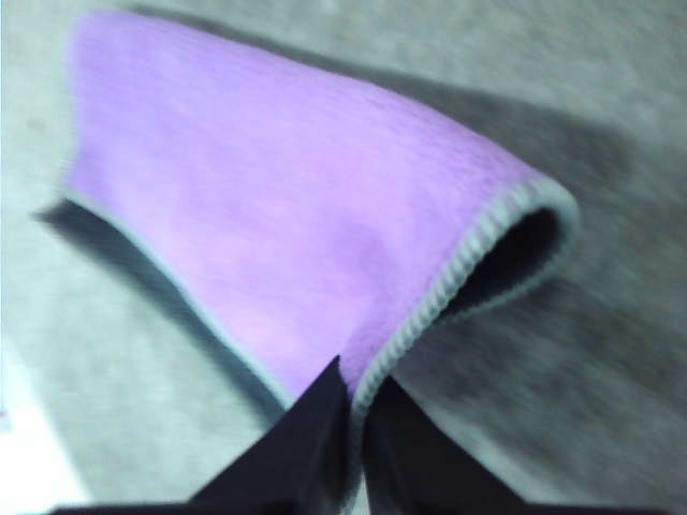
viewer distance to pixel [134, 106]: 21.6 cm
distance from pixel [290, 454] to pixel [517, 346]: 6.5 cm
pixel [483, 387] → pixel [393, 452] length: 5.2 cm
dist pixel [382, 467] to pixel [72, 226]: 21.9 cm
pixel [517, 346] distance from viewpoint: 11.8 cm
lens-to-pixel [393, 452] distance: 8.0 cm
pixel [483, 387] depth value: 12.5 cm
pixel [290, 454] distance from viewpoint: 7.9 cm
